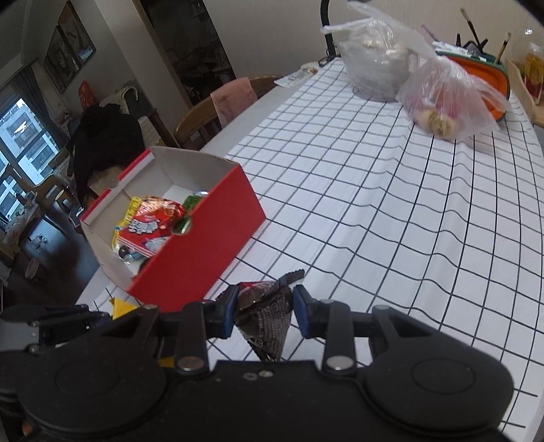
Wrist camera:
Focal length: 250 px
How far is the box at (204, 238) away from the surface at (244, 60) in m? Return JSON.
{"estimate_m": 1.140}
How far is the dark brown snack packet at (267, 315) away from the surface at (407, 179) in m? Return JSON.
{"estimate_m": 0.339}
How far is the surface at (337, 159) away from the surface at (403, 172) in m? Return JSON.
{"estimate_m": 0.122}
